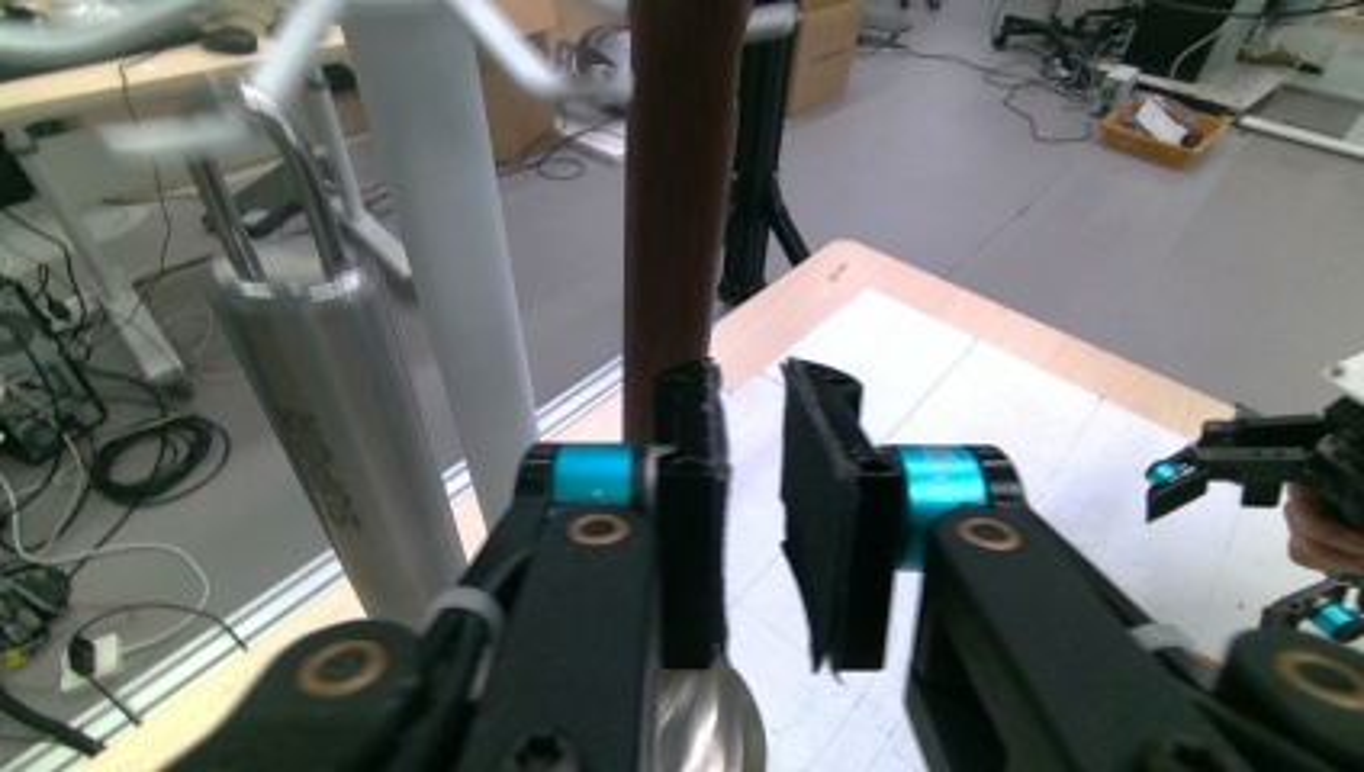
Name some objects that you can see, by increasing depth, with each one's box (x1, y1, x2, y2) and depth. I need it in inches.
1. black cable: [90, 415, 212, 505], 54.1 in
2. cardboard box: [479, 0, 560, 164], 88.9 in
3. black cable: [499, 122, 618, 180], 90.1 in
4. cardboard box: [788, 0, 865, 116], 103.0 in
5. black cable: [878, 45, 1091, 145], 121.3 in

